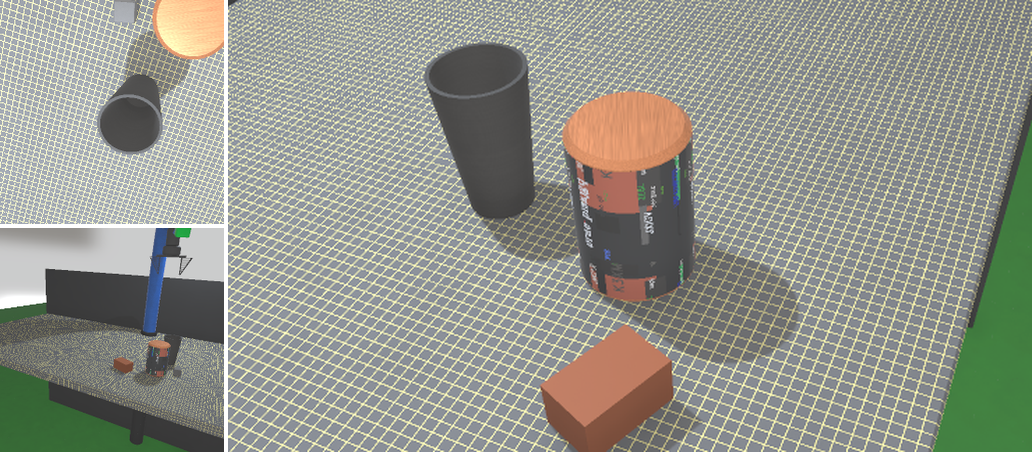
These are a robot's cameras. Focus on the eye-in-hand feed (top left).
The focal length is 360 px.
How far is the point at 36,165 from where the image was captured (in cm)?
52.3

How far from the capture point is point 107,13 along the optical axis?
42.7cm

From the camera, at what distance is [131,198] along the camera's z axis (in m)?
0.519

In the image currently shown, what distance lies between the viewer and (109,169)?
50.7 centimetres

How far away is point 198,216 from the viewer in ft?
1.679

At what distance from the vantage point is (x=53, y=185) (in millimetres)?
532
